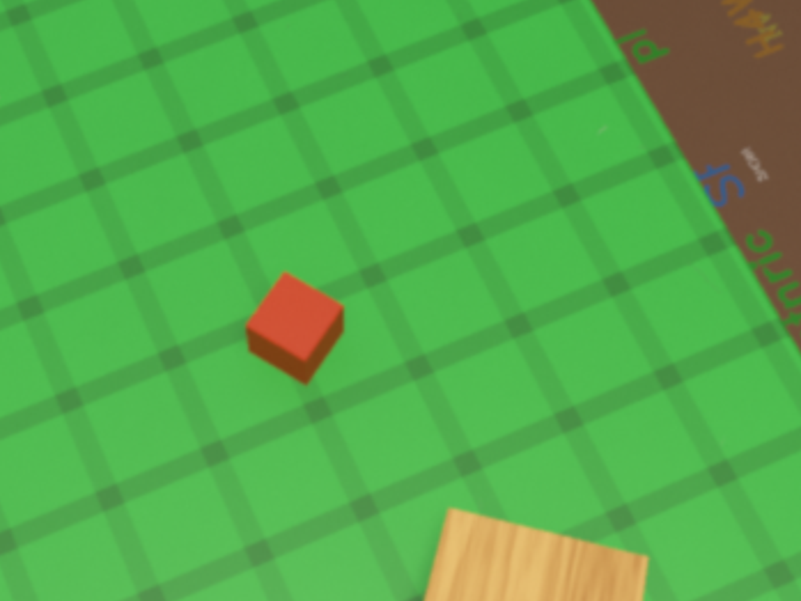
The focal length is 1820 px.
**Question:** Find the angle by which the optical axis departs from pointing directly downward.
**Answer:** 24°

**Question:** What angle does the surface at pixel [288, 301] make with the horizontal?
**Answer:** 0°

